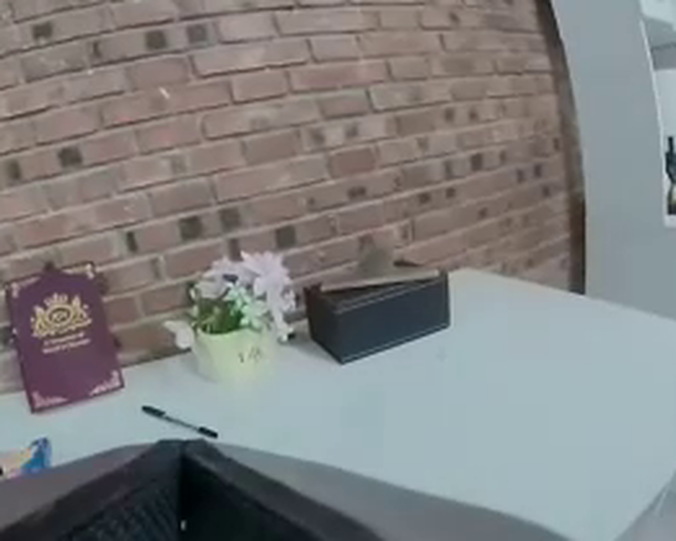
Q1. Let me know the depth of the spot at pixel (231, 47). I need it in cm.
A1. 64 cm

Q2. How far back from the lens is the spot at pixel (397, 200)? I need it in cm.
A2. 88 cm

Q3. distance from camera to the spot at pixel (76, 97)? I need it in cm.
A3. 51 cm

Q4. I want to know how far the spot at pixel (433, 172) is from the camera. I need it in cm.
A4. 92 cm

Q5. Give me the depth of the spot at pixel (423, 350). I need it in cm.
A5. 62 cm

